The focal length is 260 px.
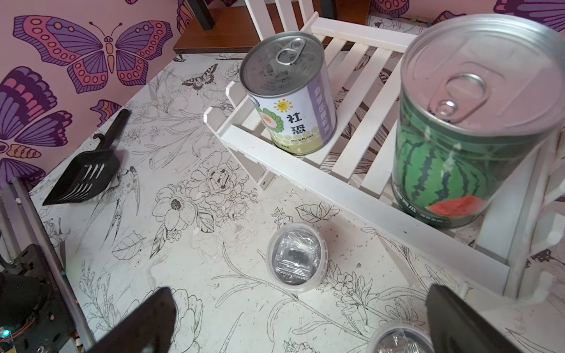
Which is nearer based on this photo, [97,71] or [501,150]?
[501,150]

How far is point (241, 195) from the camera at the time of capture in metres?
0.431

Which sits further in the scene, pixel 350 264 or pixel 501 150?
pixel 350 264

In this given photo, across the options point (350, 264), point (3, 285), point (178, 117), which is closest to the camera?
point (350, 264)

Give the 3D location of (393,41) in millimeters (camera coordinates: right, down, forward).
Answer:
(132, -148, 289)

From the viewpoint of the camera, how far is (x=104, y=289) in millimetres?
436

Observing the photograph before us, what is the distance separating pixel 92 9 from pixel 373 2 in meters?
0.611

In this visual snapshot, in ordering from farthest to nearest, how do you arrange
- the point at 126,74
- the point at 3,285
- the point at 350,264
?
the point at 126,74
the point at 3,285
the point at 350,264

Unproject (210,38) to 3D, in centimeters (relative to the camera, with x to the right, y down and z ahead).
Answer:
(-17.5, -31.7, 63.6)

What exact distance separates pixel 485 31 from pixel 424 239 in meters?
0.133

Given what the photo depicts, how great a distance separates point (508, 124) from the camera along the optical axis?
104mm

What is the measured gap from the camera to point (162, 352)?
0.097m

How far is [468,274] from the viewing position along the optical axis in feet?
0.577

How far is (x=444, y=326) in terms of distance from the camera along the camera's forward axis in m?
0.085

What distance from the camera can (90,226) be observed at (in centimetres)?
50.2

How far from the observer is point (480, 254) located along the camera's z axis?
17.8cm

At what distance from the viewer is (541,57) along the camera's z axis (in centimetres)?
11.1

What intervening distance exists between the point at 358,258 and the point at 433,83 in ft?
0.840

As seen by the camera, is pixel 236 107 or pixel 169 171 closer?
pixel 236 107

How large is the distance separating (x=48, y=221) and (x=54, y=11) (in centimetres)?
38.6

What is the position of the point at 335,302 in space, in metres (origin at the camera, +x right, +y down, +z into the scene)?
(0.066, 0.139, 0.324)

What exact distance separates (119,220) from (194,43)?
0.414m

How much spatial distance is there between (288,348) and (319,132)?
0.777ft
